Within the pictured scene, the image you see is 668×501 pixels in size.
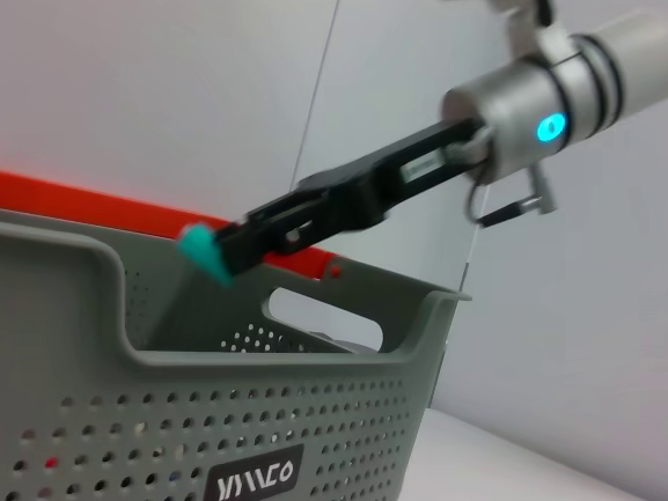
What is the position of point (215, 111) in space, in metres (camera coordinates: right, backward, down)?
(-0.095, -0.566, -0.112)

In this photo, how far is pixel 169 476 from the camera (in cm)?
26.5

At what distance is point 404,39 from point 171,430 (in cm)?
56.4

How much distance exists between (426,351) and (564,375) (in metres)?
0.549

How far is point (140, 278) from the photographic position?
0.534 m

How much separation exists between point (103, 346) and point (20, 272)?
39 mm

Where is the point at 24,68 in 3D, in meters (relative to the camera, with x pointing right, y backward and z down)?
(-0.194, -0.446, -0.114)

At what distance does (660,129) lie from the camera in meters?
0.845

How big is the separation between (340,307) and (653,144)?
0.535 meters

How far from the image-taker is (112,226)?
51.1cm

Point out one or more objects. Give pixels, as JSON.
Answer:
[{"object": "teal block", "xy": [203, 252]}]

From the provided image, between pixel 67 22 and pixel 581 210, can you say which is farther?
pixel 581 210

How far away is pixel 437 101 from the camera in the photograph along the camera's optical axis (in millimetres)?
803

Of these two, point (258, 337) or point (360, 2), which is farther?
point (360, 2)

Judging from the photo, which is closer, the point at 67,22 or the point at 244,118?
the point at 67,22

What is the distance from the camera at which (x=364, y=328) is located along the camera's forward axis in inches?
32.62

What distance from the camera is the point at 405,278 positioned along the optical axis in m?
0.477

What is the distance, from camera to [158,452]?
259 mm
